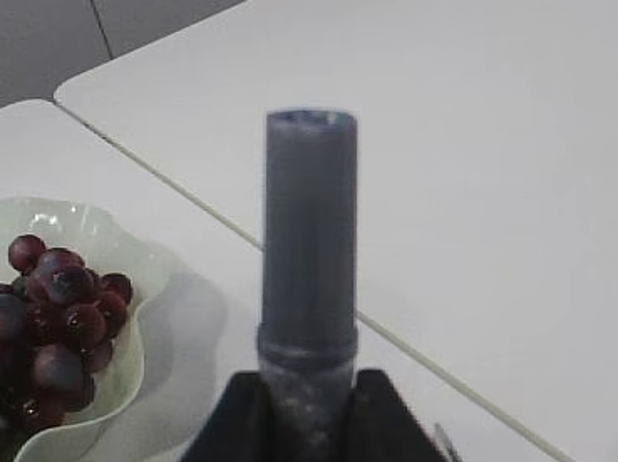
Which object, the silver glue stick at x=309, y=307 or the spot at pixel x=422, y=327, has more distance to the camera?
The spot at pixel x=422, y=327

What's the camera-distance offset of the spot at pixel x=520, y=64 beyond the spot at pixel x=597, y=198?
~0.145m

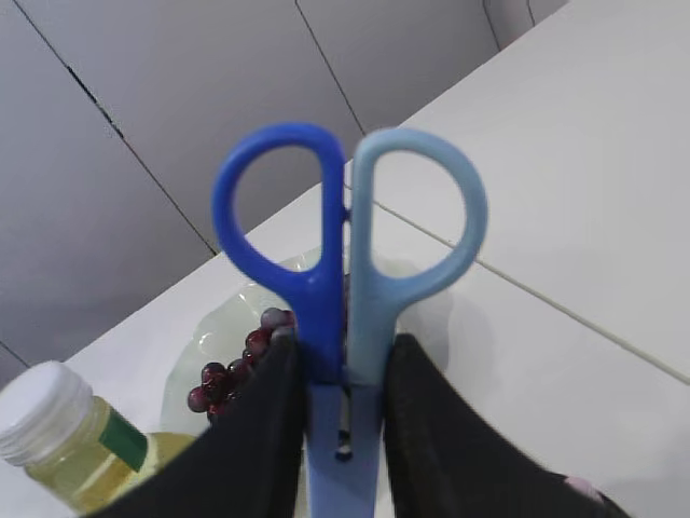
Which object, the spot at pixel x=430, y=17 or the spot at pixel x=47, y=152, has more distance to the camera?
The spot at pixel x=430, y=17

What's the camera-distance offset of the spot at pixel x=398, y=19 beyond the spot at pixel x=87, y=64?
~0.242m

